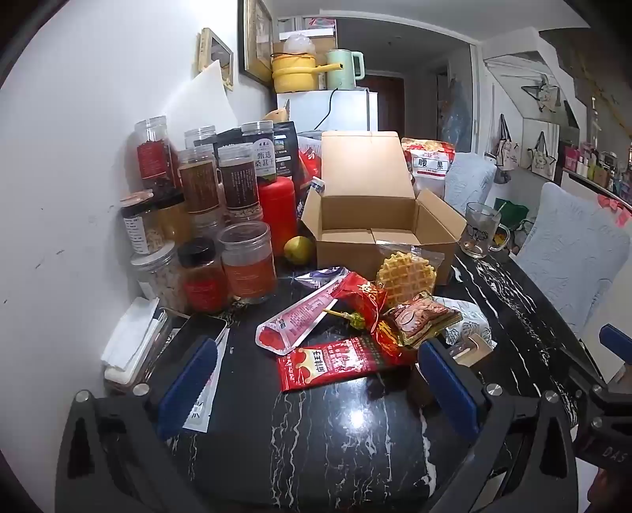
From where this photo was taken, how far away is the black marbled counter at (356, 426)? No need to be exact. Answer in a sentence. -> In camera coordinates, the black marbled counter at (356, 426) has a depth of 21 cm.
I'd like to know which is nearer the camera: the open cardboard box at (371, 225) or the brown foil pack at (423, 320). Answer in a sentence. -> Between the open cardboard box at (371, 225) and the brown foil pack at (423, 320), the one more in the foreground is the brown foil pack.
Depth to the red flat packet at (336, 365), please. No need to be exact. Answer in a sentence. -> In camera coordinates, the red flat packet at (336, 365) has a depth of 26 cm.
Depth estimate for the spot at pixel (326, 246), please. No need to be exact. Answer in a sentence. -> The range from the camera to the spot at pixel (326, 246) is 36 cm.
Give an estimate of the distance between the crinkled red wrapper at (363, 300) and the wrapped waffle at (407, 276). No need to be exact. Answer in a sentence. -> distance from the crinkled red wrapper at (363, 300) to the wrapped waffle at (407, 276) is roughly 7 cm
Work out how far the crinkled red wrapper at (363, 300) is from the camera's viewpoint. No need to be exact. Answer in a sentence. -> The scene depth at the crinkled red wrapper at (363, 300) is 30 cm.
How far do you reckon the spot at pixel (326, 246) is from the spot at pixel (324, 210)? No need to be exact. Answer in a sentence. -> distance from the spot at pixel (326, 246) to the spot at pixel (324, 210) is roughly 23 cm
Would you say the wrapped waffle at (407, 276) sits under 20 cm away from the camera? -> No
